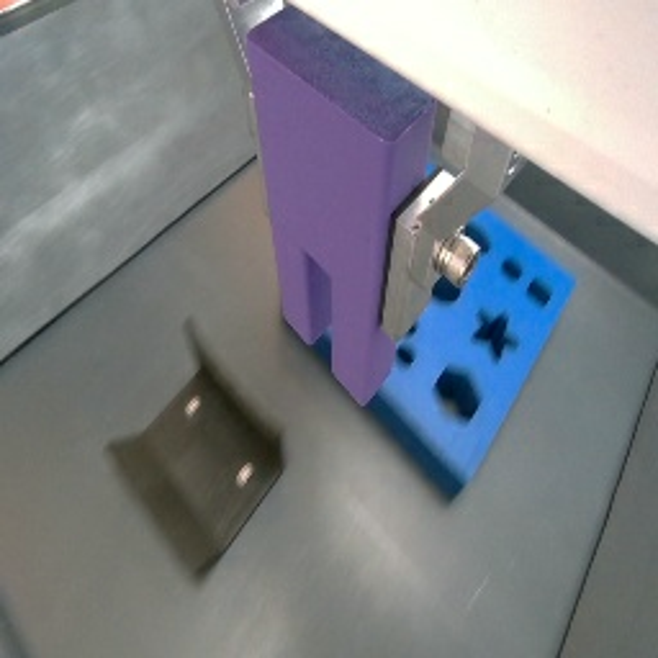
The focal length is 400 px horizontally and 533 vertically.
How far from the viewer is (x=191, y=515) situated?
352mm

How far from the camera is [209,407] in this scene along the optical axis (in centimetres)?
40.1

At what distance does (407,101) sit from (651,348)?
0.519 meters

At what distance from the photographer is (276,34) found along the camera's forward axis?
108mm

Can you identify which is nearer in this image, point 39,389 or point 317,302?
point 317,302

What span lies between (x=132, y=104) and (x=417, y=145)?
0.477 m

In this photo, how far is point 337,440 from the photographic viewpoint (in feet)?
1.314

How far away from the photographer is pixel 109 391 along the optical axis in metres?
0.411

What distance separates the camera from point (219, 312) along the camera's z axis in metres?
0.456

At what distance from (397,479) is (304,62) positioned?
336mm

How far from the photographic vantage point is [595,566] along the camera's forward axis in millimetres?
354

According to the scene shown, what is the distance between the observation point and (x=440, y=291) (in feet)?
1.504

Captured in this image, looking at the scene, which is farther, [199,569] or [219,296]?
[219,296]

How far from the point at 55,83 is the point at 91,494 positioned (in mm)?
330

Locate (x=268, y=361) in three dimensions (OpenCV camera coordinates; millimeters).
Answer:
(-57, 26, 434)

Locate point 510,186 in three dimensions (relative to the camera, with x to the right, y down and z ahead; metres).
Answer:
(0.257, -0.146, 0.542)

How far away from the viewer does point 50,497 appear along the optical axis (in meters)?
0.366

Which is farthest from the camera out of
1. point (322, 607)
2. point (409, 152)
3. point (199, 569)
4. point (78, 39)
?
point (78, 39)

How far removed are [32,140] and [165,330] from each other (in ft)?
0.667

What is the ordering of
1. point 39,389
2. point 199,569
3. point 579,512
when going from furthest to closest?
point 39,389 → point 579,512 → point 199,569

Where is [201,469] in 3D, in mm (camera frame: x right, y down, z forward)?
(-112, 99, 376)

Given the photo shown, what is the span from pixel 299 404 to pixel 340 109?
1.094 ft
